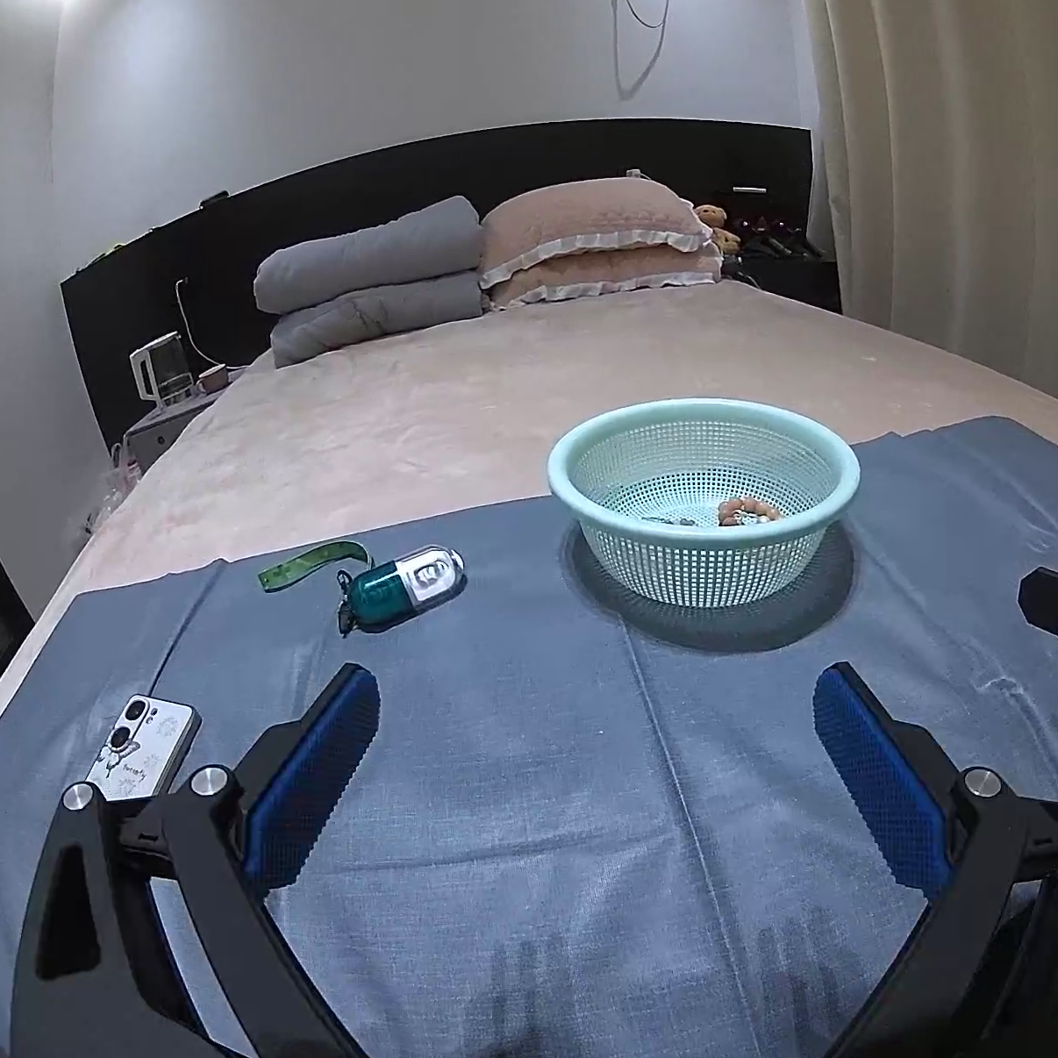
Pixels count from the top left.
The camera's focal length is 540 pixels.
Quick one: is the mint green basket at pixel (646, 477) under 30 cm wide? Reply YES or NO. YES
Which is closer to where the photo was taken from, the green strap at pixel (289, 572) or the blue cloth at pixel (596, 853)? the blue cloth
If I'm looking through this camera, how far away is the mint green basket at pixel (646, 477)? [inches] 17.2 in
